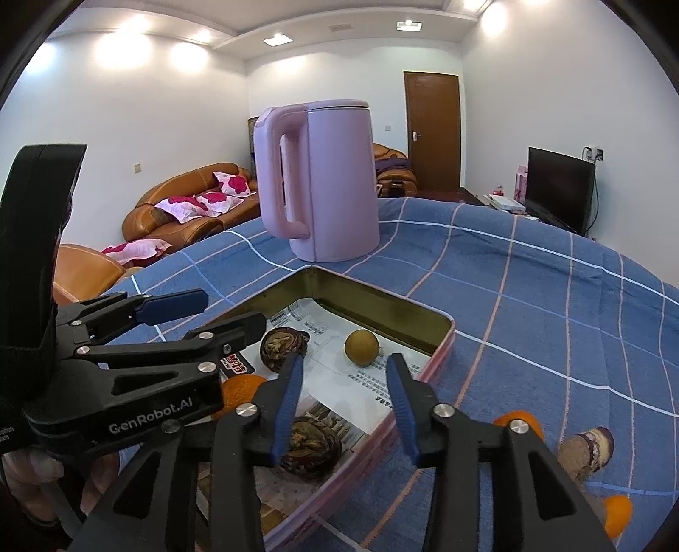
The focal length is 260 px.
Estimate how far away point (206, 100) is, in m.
2.48
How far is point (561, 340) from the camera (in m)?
0.19
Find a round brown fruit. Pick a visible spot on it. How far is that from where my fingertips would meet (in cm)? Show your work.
Where the fingertips would meet: at (344, 364), depth ~ 12.9 cm
Round brown fruit: at (362, 347), depth ~ 18.7 cm
Ahead = object depth - fingertip depth = 18.7 - 12.9 = 5.8 cm
Right of the fingertips ~ 1.3 cm
Down from the fingertips ~ 0.4 cm
Distance = sqrt(ahead**2 + right**2 + down**2) = sqrt(5.8**2 + 1.3**2 + 0.4**2) = 6.0 cm
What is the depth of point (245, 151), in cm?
356.6
